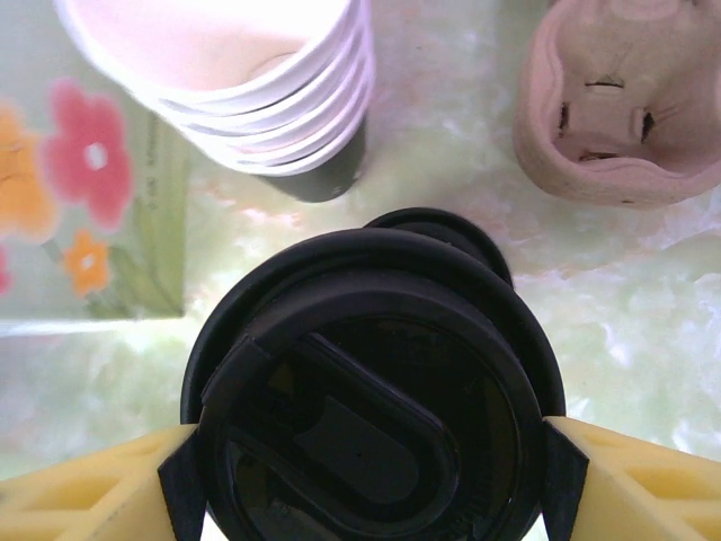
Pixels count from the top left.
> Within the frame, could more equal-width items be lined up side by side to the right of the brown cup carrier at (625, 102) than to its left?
No.
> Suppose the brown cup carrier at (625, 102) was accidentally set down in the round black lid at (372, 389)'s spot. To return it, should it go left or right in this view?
Right.
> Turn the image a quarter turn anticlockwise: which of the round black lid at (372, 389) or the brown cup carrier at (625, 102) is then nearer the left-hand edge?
The brown cup carrier.
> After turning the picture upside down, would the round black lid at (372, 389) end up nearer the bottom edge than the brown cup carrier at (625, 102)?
No.
